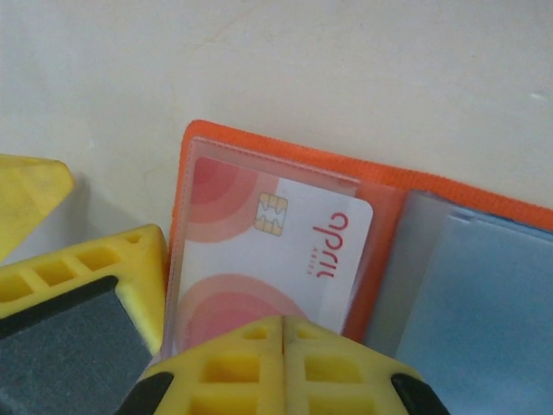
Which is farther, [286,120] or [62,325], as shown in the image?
[286,120]

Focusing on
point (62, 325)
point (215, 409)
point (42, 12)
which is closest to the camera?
point (215, 409)

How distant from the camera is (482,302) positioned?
3.24 inches

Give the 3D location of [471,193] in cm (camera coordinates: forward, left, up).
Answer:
(8.7, -4.8, 0.4)

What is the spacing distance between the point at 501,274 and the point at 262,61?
9.0cm

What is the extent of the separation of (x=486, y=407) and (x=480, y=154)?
2.42 inches

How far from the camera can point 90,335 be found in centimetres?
8.9

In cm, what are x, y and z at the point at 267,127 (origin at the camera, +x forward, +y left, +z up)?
(11.7, 0.3, 2.6)

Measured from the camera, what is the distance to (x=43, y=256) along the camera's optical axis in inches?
3.82

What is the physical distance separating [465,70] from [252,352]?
3.21 inches

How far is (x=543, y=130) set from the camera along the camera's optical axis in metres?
0.079

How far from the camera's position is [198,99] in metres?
0.131

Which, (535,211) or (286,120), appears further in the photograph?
(286,120)

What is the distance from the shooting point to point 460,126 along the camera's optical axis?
8.7 cm

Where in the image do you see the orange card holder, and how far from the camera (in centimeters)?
[370,175], 9.6 centimeters

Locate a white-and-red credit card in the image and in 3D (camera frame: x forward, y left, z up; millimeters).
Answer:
(289, 243), at (100, -4, -10)

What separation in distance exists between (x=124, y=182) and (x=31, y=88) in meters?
0.091

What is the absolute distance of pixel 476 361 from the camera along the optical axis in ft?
0.277

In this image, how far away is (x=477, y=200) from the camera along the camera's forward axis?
87 millimetres
